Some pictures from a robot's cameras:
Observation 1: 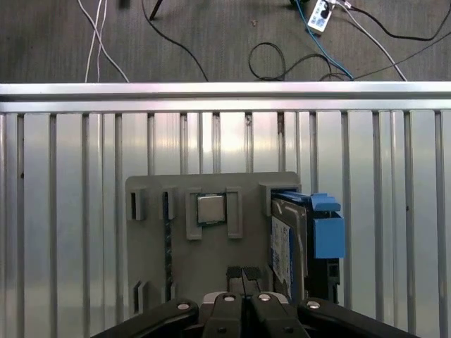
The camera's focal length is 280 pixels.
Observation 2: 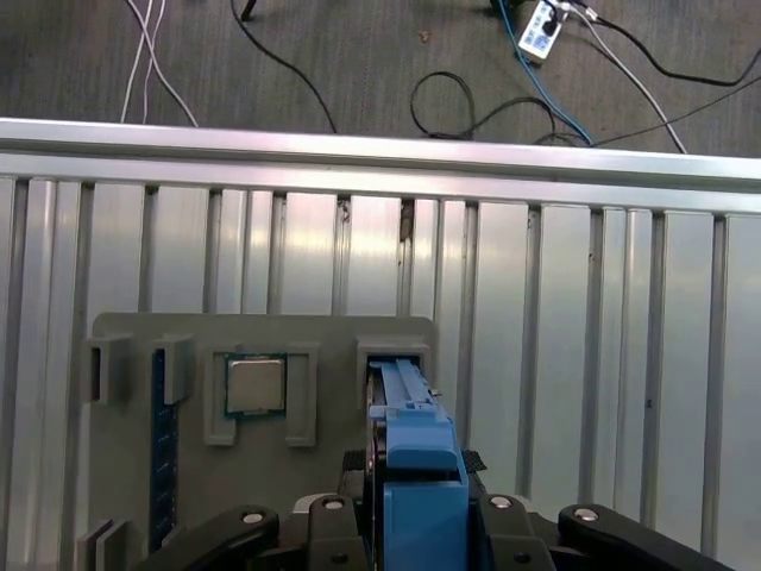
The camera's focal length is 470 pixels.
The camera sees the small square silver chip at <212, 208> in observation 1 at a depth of 12.7 inches.
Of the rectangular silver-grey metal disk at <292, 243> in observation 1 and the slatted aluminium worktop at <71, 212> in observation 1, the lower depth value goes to the rectangular silver-grey metal disk.
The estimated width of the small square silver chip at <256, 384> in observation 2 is 1.3 inches.
